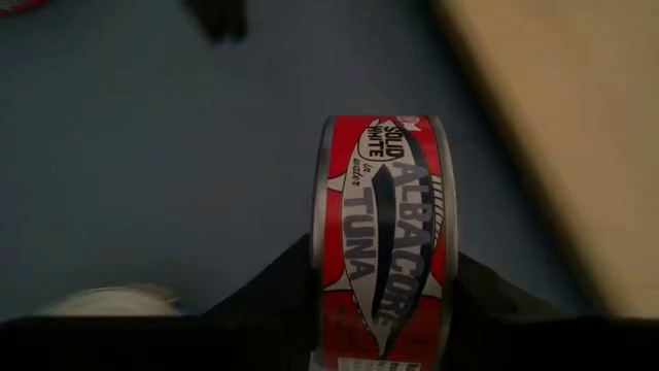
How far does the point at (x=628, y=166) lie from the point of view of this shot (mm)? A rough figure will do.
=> About 198 millimetres
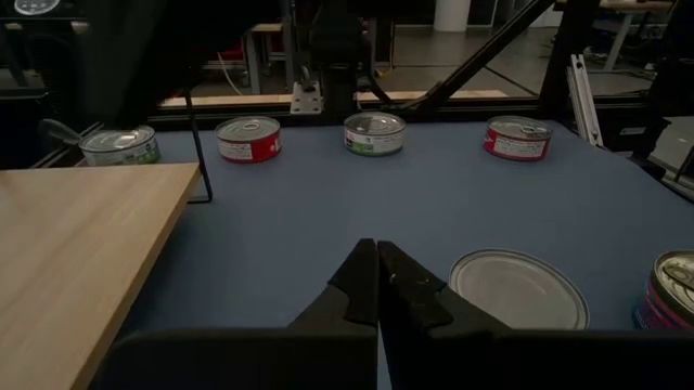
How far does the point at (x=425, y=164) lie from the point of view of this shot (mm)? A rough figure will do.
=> About 455 millimetres
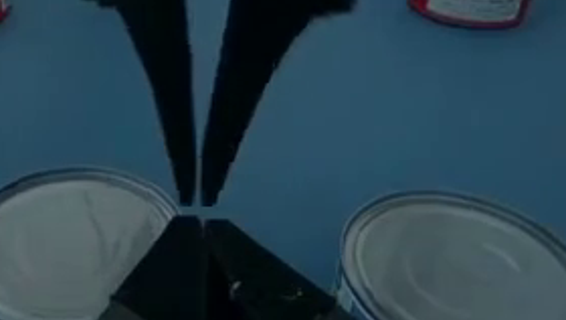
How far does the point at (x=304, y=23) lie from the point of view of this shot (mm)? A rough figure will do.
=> About 190 millimetres
